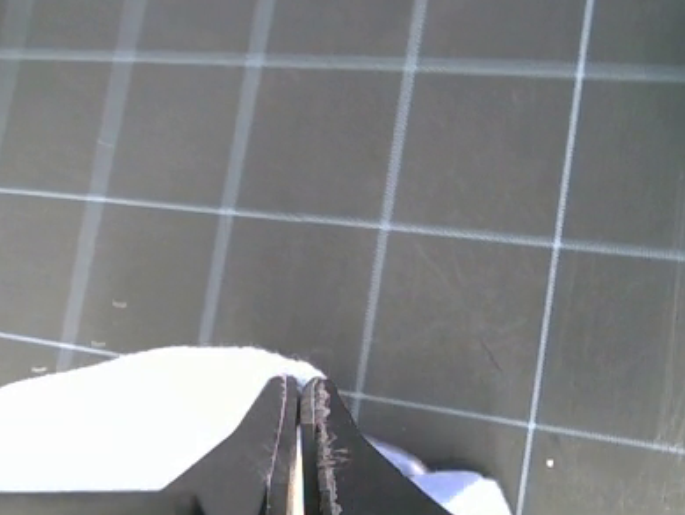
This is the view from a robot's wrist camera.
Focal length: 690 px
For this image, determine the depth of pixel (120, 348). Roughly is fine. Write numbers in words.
Eighteen inches.

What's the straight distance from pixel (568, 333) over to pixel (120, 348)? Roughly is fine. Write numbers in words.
Twelve inches.

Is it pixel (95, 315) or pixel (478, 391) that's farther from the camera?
Pixel (95, 315).

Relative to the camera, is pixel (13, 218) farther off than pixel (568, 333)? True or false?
True.

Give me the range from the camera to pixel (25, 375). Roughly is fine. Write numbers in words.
Nineteen inches.

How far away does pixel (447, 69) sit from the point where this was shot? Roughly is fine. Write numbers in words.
Eighteen inches.

